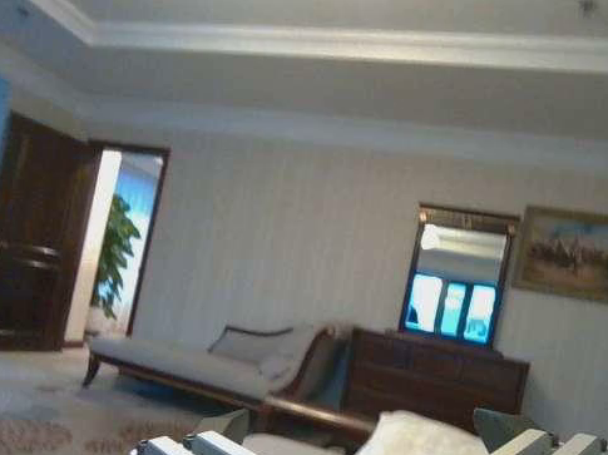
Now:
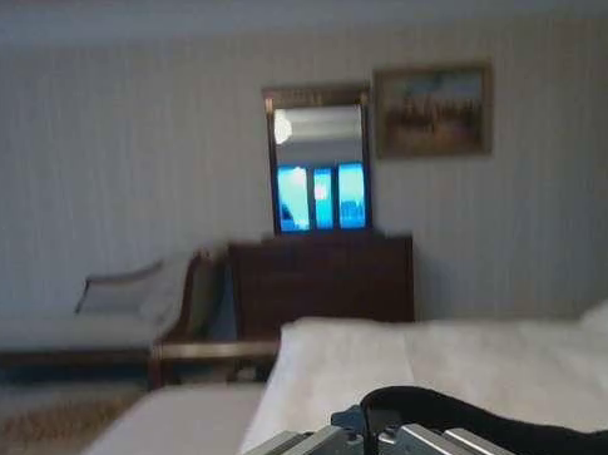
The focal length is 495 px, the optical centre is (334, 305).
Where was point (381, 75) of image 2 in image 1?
[533, 212]
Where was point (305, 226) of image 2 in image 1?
[428, 330]
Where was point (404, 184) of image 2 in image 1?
[533, 315]
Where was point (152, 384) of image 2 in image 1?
[258, 428]
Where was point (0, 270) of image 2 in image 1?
[164, 300]
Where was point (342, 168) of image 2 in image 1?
[477, 287]
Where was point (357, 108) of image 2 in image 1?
[504, 237]
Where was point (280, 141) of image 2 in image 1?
[424, 248]
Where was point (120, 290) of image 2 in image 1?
[250, 343]
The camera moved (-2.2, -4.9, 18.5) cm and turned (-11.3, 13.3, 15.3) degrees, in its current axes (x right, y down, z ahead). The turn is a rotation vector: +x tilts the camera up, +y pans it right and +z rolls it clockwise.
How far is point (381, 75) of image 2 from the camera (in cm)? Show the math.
Same point in image 1: (533, 212)
Lens distortion: small
Without the rotation = (533, 212) rotated by (11.3, -13.3, -15.3) degrees = (374, 79)
Disparity in x = 374 − 381 = -7 px, too small to triangulate
Depth ≈ 332.5 cm
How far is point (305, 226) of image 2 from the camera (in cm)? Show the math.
Same point in image 1: (428, 330)
Lens distortion: small
Without the rotation = (428, 330) rotated by (11.3, -13.3, -15.3) degrees = (304, 223)
Disparity in y = 223 − 226 = -3 px, too small to triangulate
Depth ≈ 348.4 cm
